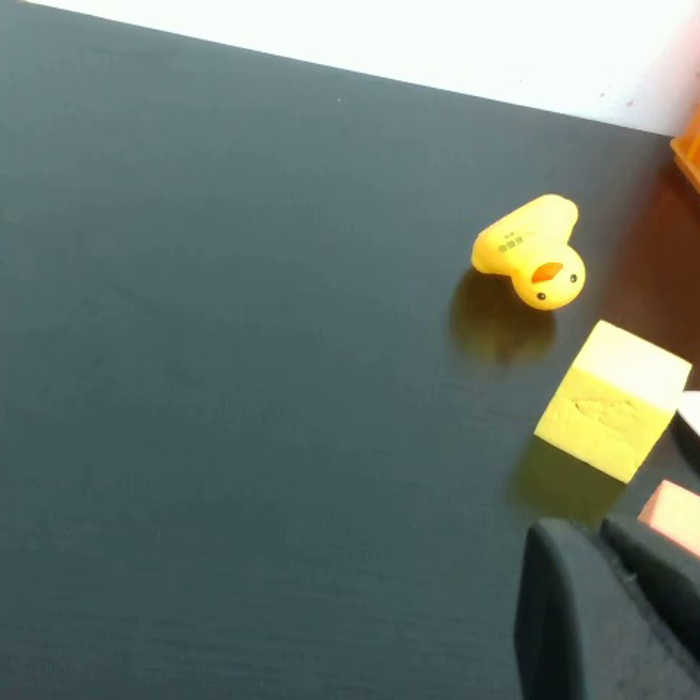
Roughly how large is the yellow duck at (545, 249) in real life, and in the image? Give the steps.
True size: about 4.4 cm
Edge pixels: (500, 218), (585, 277)
Apparent size = sqrt((585 - 500)^2 + (277 - 218)^2) = 103 px
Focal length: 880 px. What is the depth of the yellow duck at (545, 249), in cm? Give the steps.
Depth = focal length * true size / apparent size = 880 * 4.4 / 103 = 37.6 cm
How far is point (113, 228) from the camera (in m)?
0.385
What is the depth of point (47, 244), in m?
0.368
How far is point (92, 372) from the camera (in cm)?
31.4
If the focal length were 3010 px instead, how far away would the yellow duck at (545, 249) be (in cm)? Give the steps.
Depth = focal length * true size / apparent size = 3010 * 4.4 / 103 = 128.6 cm
